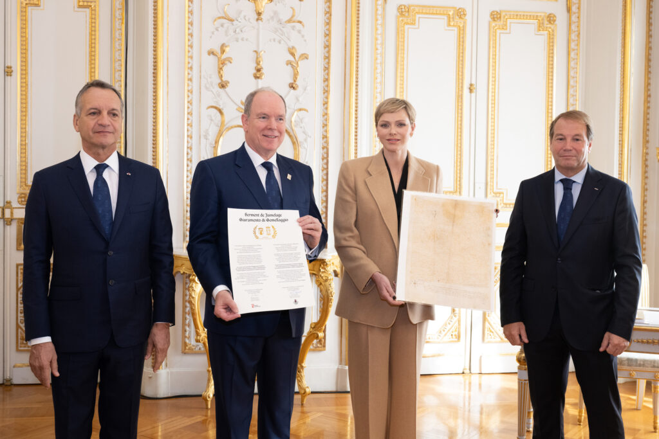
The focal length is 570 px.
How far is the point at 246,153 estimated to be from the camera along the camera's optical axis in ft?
7.00

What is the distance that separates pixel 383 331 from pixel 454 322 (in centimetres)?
257

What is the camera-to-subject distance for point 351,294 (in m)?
2.47

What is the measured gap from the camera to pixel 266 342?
2084 mm

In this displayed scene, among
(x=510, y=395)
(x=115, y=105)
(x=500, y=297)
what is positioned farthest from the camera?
(x=510, y=395)

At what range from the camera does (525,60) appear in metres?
4.82

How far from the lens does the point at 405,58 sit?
184 inches

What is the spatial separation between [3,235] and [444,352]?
3586 millimetres

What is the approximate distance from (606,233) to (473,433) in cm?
172

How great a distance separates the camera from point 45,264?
1983 mm

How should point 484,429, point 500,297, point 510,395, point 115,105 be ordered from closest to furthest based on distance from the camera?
point 115,105
point 500,297
point 484,429
point 510,395

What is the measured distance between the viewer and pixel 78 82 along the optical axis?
430 centimetres

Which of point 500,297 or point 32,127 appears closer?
point 500,297

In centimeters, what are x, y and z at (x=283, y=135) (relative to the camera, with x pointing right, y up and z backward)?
(-17, 32, -217)

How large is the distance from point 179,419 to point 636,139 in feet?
13.6

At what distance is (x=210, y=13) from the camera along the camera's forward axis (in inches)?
160

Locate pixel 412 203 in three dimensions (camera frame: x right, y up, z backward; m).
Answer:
(0.33, 0.06, -2.24)

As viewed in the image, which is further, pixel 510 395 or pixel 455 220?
pixel 510 395

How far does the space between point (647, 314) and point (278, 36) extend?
3032 millimetres

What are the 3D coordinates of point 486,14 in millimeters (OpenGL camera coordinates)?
(1312, 1718, -4781)

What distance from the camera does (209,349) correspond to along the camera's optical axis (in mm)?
2107

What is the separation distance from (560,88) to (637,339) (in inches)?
99.6
